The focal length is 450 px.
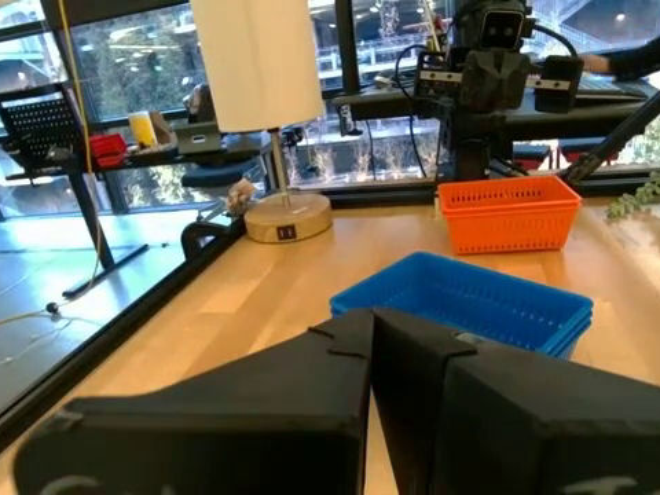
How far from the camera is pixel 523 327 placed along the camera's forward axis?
350 mm

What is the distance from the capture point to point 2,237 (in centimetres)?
410.7

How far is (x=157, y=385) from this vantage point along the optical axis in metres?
0.402

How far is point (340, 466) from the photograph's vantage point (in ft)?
0.119

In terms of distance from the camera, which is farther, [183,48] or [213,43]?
[183,48]

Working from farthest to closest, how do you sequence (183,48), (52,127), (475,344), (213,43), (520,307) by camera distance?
(183,48) > (52,127) > (213,43) > (520,307) > (475,344)

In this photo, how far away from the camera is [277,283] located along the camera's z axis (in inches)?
22.36

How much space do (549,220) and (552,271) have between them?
68mm

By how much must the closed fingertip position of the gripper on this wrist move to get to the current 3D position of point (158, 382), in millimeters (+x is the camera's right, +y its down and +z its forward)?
(-167, 104, 297)

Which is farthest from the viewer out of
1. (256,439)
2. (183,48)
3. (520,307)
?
(183,48)

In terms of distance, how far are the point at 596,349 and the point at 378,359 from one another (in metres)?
0.354

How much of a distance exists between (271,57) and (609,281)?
49.3 cm

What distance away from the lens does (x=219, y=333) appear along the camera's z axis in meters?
0.474

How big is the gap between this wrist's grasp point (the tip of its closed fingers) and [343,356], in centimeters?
3.7

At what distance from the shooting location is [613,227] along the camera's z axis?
23.44 inches

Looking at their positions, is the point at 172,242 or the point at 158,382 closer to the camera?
the point at 158,382

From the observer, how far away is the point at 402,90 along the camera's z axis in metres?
1.196

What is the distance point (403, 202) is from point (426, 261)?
1.342ft

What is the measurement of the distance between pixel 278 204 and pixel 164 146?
1806 millimetres

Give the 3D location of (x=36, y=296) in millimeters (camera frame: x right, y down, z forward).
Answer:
(-1861, 309, 2791)

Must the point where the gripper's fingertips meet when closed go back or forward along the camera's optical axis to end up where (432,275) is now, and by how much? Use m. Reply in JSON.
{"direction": "forward", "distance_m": 0.296}

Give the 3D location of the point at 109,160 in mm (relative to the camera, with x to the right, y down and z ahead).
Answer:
(-1164, -461, 2337)

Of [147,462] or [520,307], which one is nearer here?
[147,462]

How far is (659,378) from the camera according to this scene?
33.0 centimetres

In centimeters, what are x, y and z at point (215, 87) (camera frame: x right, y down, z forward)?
(-16.3, -22.7, 63.1)

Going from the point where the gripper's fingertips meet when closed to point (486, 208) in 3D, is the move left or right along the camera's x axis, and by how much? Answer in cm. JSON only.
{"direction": "right", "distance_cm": 17.8}

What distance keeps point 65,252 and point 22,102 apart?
1668 mm
